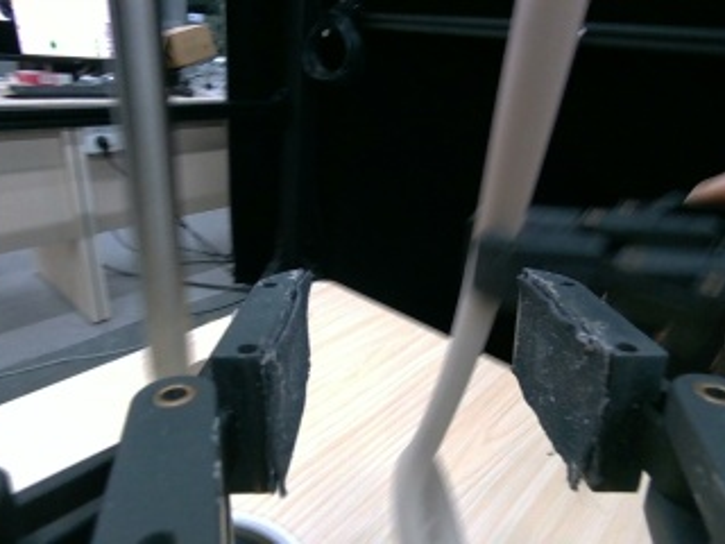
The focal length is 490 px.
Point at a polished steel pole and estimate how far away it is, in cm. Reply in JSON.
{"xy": [159, 209], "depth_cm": 17.5}
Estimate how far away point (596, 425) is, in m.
0.07
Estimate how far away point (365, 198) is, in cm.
137.6
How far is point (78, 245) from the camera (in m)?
1.52
